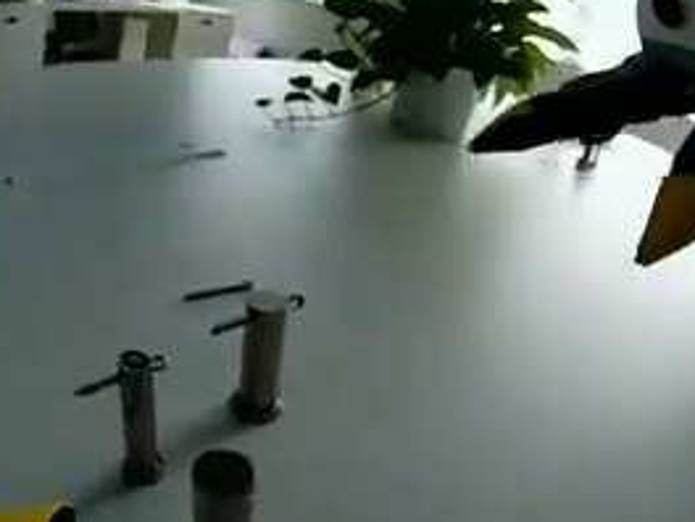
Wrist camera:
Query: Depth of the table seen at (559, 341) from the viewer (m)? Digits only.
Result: 0.398
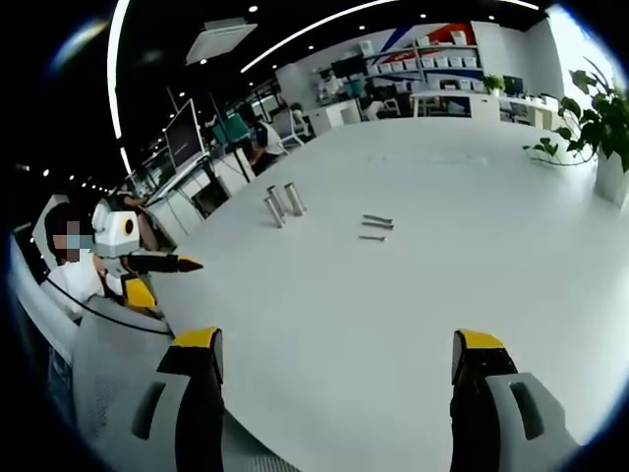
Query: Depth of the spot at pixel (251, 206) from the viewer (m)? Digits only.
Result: 0.529
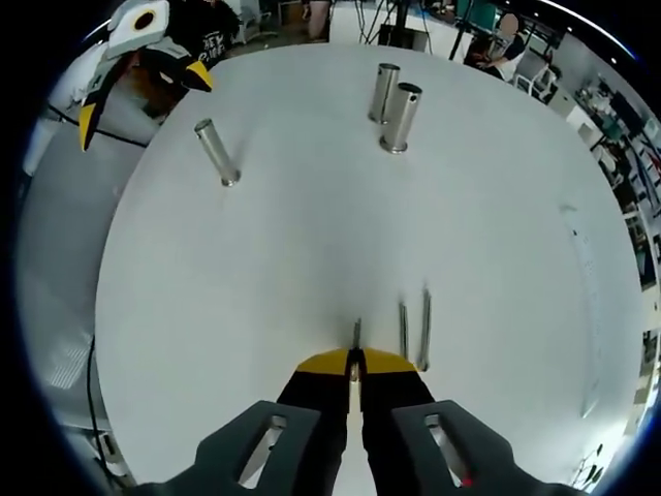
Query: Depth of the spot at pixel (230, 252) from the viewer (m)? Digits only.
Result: 0.142
